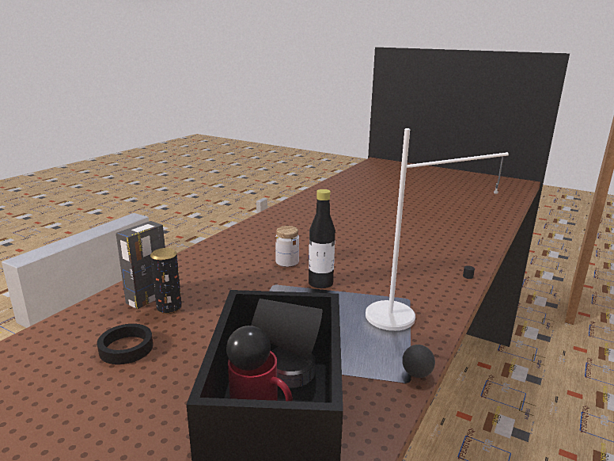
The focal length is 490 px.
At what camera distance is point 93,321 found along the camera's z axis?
102.0 centimetres

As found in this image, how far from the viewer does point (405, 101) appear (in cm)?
220.9

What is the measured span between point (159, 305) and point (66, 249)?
5.546 ft

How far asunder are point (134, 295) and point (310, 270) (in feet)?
1.30

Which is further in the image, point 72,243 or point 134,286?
point 72,243

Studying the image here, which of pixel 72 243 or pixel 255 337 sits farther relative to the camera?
pixel 72 243

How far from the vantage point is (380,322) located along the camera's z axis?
100.3 cm

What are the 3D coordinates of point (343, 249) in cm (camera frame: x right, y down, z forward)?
(10.0, 5.4, 137.1)

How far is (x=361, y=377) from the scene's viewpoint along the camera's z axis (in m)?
0.87

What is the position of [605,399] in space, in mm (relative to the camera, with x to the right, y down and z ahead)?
(1219, 690, 2005)

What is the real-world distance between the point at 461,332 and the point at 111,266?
2.23 metres

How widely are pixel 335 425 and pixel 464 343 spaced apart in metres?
1.89

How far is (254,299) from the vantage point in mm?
894

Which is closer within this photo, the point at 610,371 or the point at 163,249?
the point at 163,249

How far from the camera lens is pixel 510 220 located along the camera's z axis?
160.5cm

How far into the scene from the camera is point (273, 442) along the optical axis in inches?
25.38

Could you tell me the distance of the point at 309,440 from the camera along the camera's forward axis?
641 millimetres

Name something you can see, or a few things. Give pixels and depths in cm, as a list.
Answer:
- bottle [321, 244]: 112.1 cm
- ball [418, 361]: 83.8 cm
- box [138, 260]: 103.8 cm
